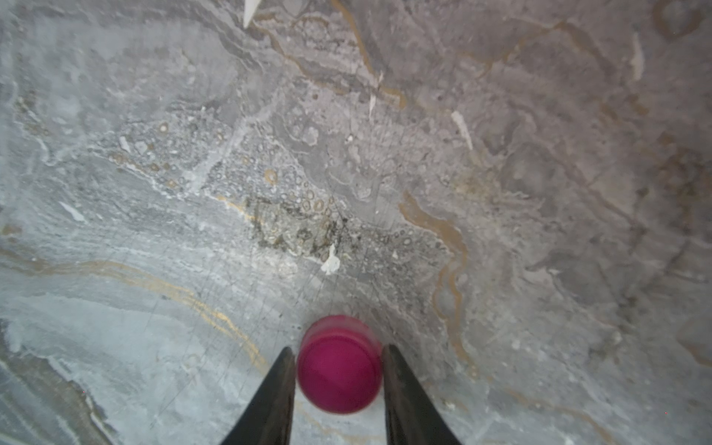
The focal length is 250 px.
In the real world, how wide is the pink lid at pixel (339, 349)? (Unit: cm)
3.0 cm or so.
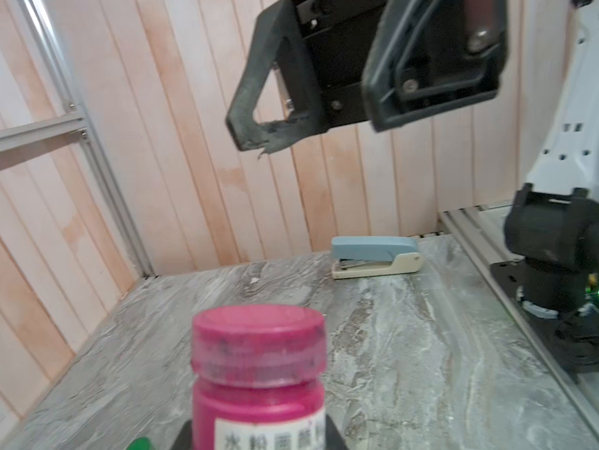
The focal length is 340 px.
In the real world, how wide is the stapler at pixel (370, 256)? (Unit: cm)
6.3 cm or so.
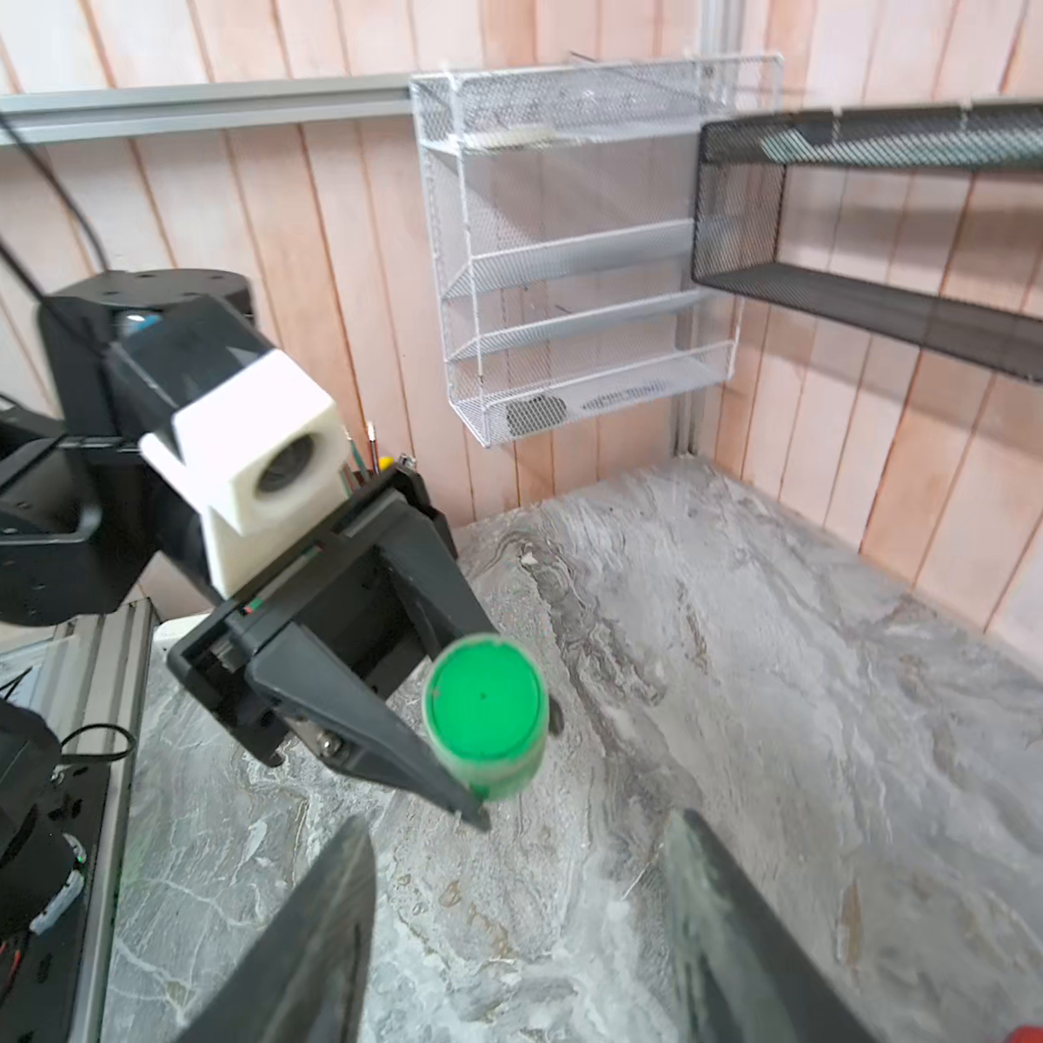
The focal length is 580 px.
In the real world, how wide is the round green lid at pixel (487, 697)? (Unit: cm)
3.1 cm or so.
